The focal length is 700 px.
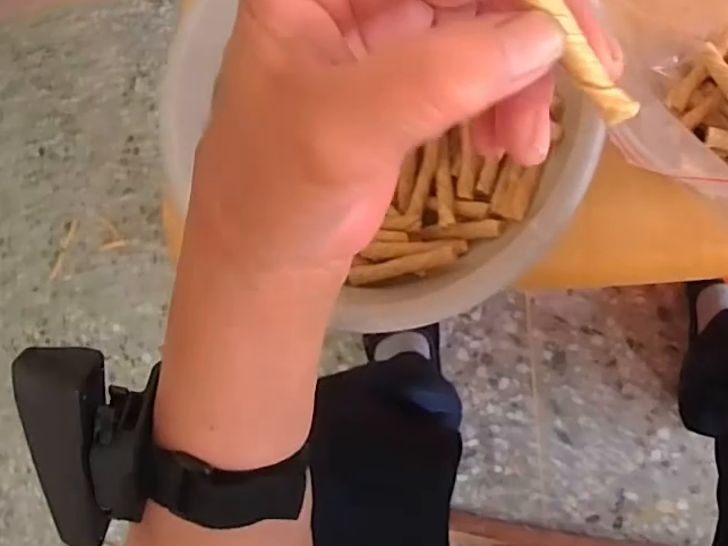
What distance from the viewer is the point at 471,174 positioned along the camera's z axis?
29.8cm

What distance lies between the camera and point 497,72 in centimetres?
13.3

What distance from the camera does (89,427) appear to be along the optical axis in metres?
0.214

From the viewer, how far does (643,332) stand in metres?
0.671

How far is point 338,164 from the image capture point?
141 millimetres

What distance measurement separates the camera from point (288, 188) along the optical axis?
0.484ft

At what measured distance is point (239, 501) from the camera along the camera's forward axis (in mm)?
228

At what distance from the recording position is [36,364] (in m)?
0.217

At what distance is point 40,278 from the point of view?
0.901 m
